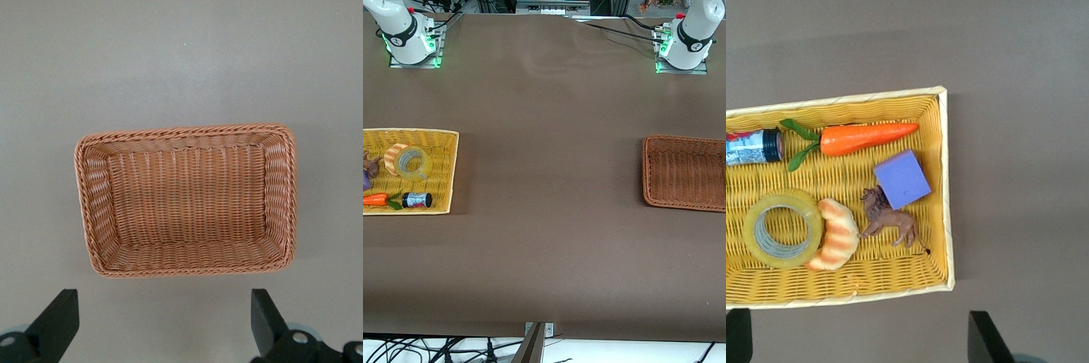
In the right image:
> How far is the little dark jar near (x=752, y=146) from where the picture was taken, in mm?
Approximately 496 mm.
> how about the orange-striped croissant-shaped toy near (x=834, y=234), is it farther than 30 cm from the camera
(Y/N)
Y.
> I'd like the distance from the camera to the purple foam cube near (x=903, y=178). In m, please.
Approximately 0.507 m.
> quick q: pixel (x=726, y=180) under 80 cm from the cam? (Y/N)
Y.
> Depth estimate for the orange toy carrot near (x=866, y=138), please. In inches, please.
Approximately 20.6 in.
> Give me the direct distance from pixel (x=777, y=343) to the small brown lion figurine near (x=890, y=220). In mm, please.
Approximately 301 mm.
